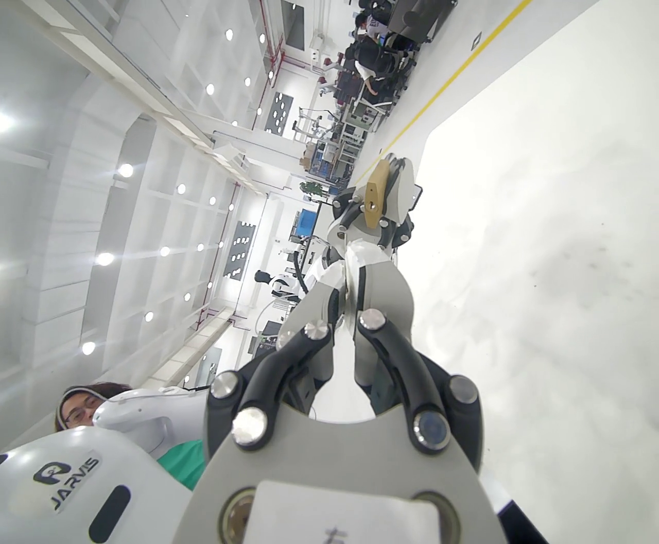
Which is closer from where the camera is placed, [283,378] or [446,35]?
[283,378]

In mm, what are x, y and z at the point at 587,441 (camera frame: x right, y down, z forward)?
(214, 153, 185)

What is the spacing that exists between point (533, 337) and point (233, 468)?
321mm

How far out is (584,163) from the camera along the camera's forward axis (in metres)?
0.252

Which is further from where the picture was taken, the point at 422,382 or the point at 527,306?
the point at 527,306

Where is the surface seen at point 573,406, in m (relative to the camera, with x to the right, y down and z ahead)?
(0.216, 0.132, 0.205)

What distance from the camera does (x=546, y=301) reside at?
25.9 centimetres

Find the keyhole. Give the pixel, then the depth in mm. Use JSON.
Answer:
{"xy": [371, 206], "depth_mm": 206}

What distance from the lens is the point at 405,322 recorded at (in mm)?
102

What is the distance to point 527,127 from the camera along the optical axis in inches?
13.72

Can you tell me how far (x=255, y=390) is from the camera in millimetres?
70

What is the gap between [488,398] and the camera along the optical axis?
0.299 m

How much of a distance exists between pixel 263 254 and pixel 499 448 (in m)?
6.599

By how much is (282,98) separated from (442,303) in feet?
24.032

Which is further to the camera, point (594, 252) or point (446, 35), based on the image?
point (446, 35)

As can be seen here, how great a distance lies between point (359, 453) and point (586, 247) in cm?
30.4

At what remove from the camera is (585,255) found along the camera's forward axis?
0.230 meters

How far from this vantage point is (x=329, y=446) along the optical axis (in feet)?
0.199
